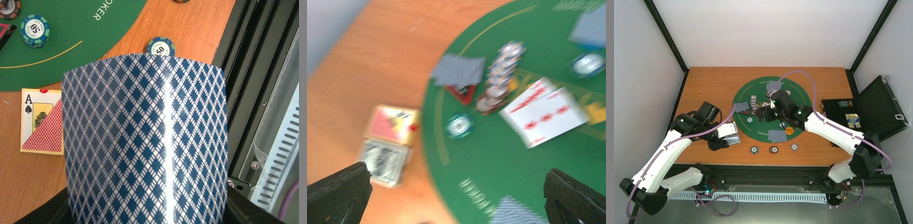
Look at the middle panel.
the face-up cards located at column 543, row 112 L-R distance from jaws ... 13 centimeters to the right
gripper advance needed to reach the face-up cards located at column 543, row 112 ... 19 centimeters
